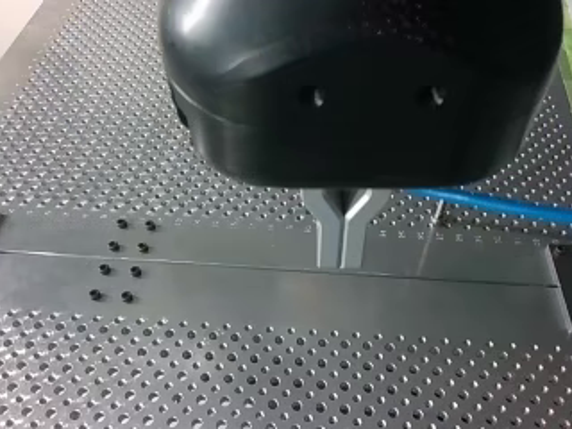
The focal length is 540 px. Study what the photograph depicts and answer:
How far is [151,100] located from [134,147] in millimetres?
91

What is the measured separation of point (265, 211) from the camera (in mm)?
595

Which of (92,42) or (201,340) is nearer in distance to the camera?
(201,340)

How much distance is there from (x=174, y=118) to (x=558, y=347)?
0.508m

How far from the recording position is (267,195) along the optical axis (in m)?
0.612

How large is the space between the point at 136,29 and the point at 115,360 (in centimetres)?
55.4

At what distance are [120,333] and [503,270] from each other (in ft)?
1.230

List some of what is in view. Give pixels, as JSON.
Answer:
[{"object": "cable", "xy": [542, 210]}]

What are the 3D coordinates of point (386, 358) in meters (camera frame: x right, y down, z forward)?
(0.090, 0.128, 0.477)

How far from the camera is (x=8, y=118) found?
69.9 centimetres

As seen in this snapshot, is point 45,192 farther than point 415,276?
Yes

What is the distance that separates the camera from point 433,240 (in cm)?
56.8

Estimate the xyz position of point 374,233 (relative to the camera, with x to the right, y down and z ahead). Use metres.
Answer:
(0.094, 0.020, 0.575)

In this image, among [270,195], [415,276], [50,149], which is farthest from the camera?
[50,149]

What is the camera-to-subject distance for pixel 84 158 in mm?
653

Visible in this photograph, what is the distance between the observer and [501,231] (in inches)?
22.64

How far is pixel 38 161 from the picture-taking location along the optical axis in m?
0.648

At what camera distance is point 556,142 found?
0.671m
